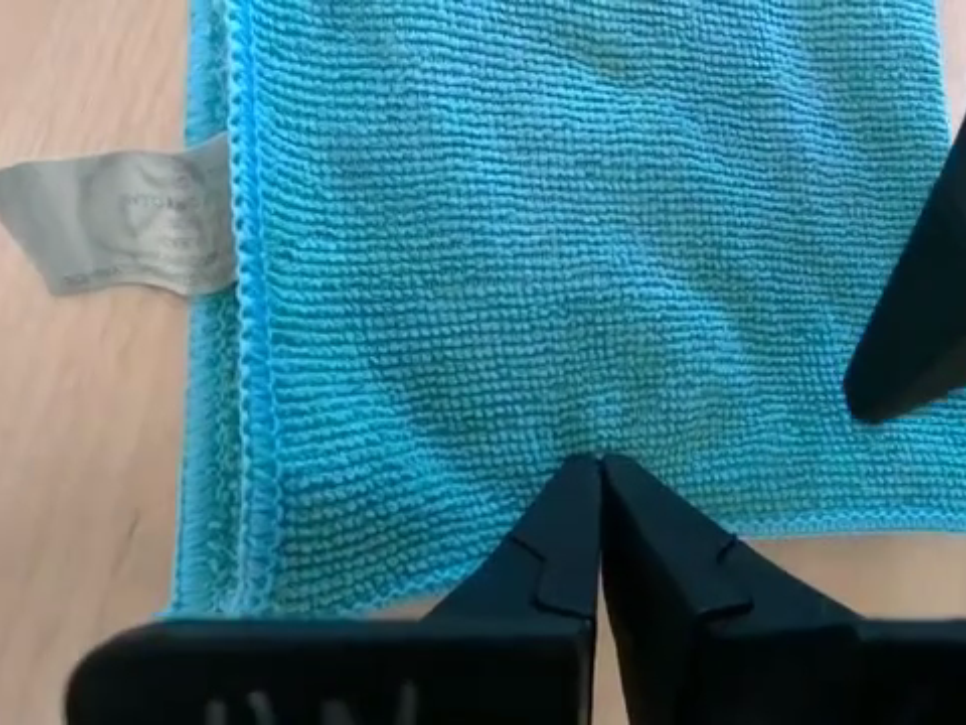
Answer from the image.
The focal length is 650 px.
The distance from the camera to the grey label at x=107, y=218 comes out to 93 mm.
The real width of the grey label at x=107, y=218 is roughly 19 mm.
